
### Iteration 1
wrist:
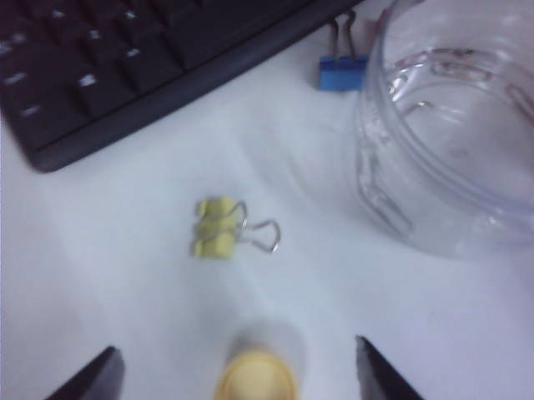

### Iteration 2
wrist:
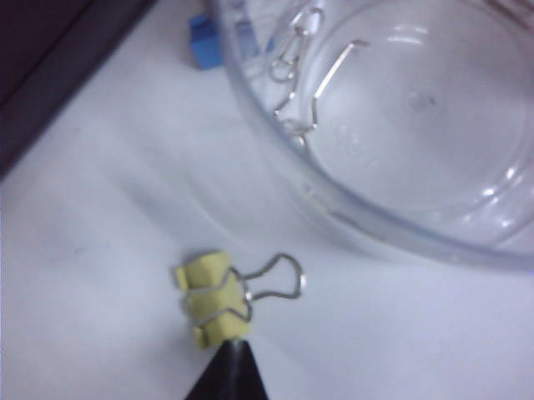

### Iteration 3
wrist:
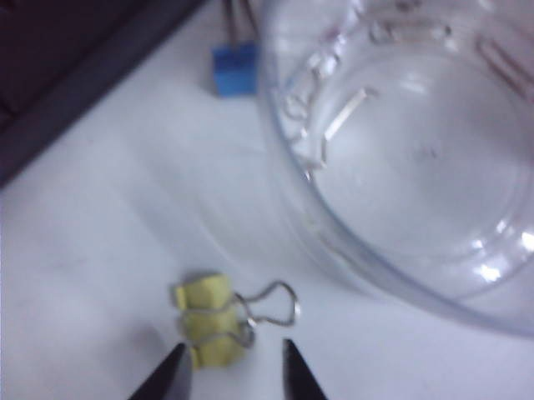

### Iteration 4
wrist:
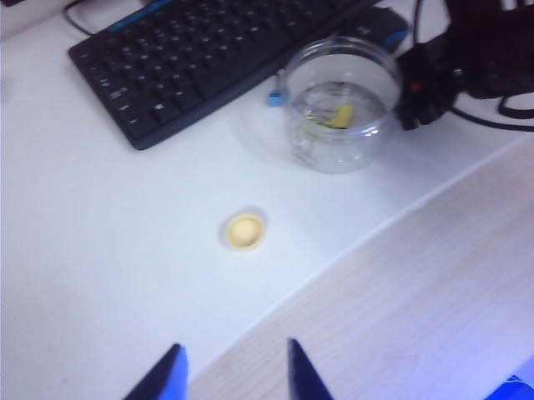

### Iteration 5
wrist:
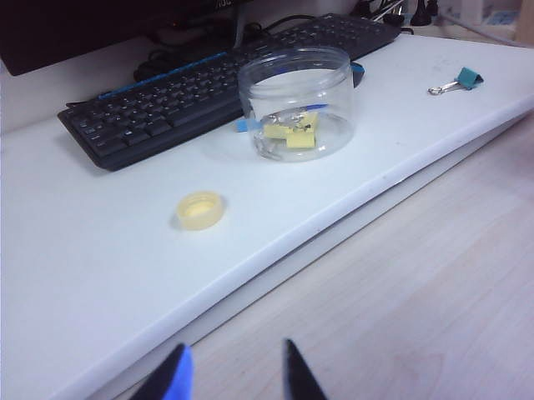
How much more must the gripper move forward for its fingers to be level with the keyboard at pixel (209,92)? approx. 37.4 cm
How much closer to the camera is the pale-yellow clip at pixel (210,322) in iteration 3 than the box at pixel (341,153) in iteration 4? 20.2 cm
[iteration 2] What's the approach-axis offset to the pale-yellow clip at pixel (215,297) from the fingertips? approx. 2.4 cm
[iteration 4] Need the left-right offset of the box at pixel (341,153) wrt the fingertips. right 6.5 cm
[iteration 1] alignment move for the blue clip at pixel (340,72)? right 4.1 cm, up 4.4 cm
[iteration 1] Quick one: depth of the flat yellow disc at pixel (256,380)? approx. 15.1 cm
